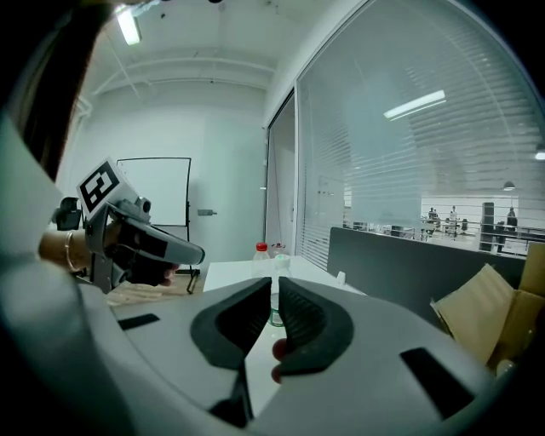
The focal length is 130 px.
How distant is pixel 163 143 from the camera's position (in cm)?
134.7

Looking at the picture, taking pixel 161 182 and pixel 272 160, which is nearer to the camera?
pixel 161 182

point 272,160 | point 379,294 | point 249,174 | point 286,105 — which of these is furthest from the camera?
point 272,160

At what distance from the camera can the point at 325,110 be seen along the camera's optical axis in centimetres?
66.4

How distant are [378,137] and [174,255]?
0.73 meters

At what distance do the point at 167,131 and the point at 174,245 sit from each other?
2246 mm

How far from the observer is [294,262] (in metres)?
0.77

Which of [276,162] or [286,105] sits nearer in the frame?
[286,105]

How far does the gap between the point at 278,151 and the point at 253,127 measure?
2.023 feet

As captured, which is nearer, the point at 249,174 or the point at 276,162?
the point at 249,174

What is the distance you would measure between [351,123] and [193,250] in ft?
2.63

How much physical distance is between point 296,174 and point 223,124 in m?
1.51

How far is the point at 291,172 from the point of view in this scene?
2255mm

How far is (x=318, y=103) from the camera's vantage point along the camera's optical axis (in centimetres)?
71.9

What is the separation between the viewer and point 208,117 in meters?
1.52

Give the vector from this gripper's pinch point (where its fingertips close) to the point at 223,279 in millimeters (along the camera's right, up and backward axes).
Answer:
(-224, -248, -424)

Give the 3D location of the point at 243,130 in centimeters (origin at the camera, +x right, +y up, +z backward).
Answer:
(-44.7, 125.6, -170.3)

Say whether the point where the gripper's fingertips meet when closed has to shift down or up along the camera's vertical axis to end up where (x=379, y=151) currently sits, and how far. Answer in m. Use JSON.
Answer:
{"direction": "up", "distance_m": 0.316}

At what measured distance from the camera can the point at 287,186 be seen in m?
2.23

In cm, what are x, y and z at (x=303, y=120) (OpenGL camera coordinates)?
(24.5, 77.1, -90.3)

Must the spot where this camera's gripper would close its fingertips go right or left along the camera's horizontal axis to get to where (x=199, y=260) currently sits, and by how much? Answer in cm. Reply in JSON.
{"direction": "left", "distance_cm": 9.2}

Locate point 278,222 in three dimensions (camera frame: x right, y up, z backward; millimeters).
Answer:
(87, -143, -2175)

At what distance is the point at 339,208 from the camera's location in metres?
0.64

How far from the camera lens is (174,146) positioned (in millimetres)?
1400

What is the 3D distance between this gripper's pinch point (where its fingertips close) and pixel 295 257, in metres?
0.81

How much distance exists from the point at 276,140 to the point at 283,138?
156 millimetres

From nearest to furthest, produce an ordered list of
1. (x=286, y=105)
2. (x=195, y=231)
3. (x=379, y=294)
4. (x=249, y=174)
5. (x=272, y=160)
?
(x=379, y=294), (x=286, y=105), (x=195, y=231), (x=249, y=174), (x=272, y=160)
